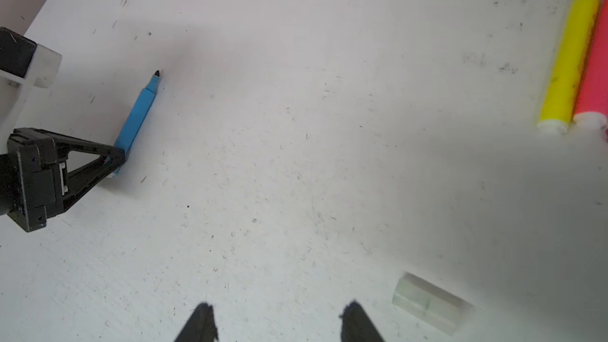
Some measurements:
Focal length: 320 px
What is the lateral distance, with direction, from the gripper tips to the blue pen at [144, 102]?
left: 14.7 centimeters
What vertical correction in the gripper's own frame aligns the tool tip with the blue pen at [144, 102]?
down: 4.5 centimeters
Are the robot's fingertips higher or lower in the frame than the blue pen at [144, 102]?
lower
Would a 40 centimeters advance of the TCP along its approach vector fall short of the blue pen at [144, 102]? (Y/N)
N
